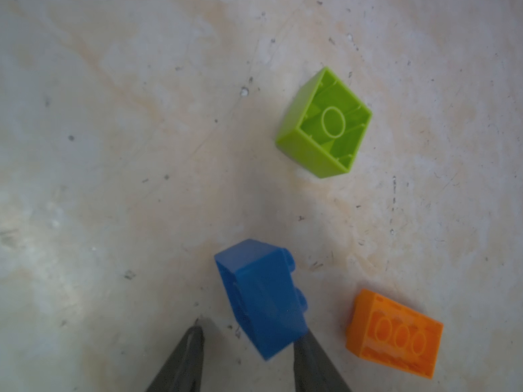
Would a rightward sideways sweep of the gripper, in the camera's view, be the direction that could clip the orange oblong brick at (393, 335)? Answer in JSON.
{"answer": "yes"}
Counting pixel columns from the left edge, does the orange oblong brick at (393, 335) sit in a higher-numbered column than the blue brick at (268, 303)? Answer in JSON.
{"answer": "yes"}
